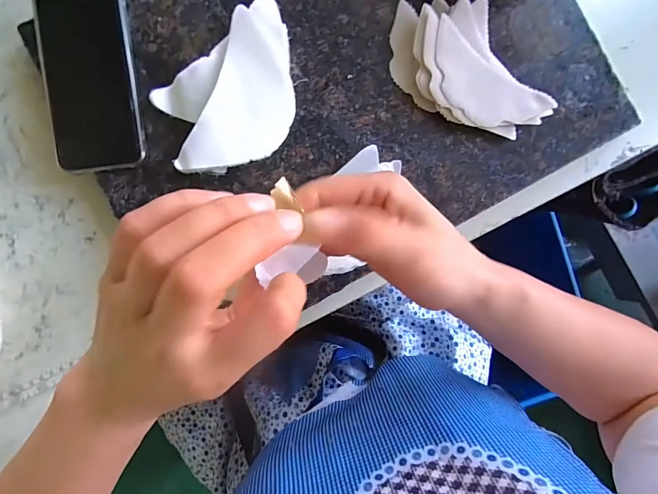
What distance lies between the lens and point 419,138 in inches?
14.29

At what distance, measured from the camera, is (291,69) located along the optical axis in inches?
14.02

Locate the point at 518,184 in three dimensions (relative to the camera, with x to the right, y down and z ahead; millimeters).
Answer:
(188, -62, 365)

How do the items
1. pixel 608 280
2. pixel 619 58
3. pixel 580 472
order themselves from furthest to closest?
pixel 608 280 > pixel 619 58 > pixel 580 472

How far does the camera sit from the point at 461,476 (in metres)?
0.211

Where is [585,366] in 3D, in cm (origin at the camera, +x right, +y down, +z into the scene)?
(18.3, 8.5, 26.2)

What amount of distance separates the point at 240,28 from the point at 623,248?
1.015 meters

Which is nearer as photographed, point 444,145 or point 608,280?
point 444,145

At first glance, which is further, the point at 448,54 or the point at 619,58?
the point at 619,58

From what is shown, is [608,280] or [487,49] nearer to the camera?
[487,49]

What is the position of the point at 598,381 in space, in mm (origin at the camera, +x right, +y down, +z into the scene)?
(196, 97, 267)

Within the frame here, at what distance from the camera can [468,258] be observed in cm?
21.6

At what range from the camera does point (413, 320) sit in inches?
18.56

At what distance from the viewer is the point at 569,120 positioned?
14.52 inches

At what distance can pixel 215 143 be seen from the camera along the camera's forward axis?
33.7cm

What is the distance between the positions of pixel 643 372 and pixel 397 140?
0.876 ft

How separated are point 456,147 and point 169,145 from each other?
0.275 meters

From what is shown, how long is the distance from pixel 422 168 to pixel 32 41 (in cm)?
37.6

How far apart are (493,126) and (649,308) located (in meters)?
0.898

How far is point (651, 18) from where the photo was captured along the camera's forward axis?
39.9 centimetres

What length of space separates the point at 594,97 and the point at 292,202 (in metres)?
0.361

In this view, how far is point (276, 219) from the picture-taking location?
14.7 centimetres

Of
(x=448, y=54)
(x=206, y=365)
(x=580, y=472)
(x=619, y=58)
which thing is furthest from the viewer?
(x=619, y=58)
